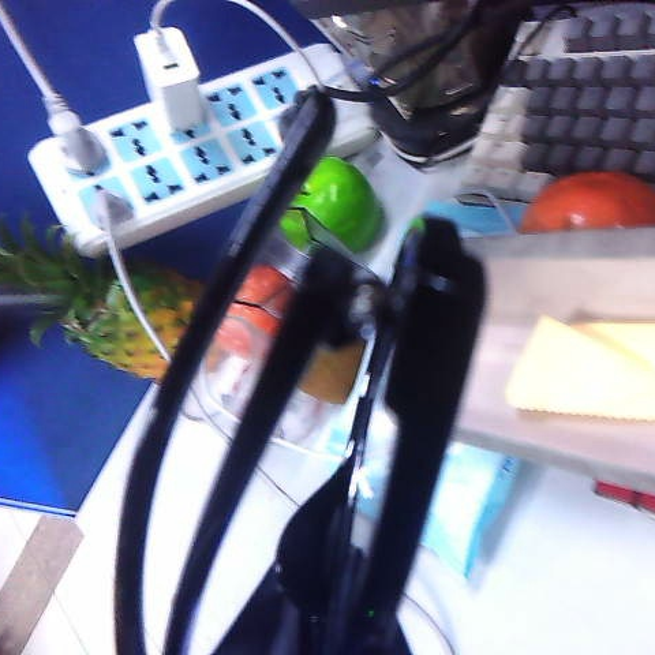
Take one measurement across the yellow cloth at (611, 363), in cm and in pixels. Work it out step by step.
Actual span ≈ 4.3 cm
Endpoints: (609, 417), (613, 323)
Span in the image = √((613 − 609)² + (417 − 323)²) = 94 px
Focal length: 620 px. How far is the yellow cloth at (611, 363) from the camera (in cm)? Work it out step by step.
Distance = focal length × actual span / span in the image = 620 × 4.3 / 94 = 28.4 cm
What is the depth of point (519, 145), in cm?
41.5
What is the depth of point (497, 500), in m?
0.350
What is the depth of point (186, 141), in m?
0.504
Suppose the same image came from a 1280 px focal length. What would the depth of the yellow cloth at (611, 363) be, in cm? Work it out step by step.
Distance = focal length × actual span / span in the image = 1280 × 4.3 / 94 = 58.6 cm
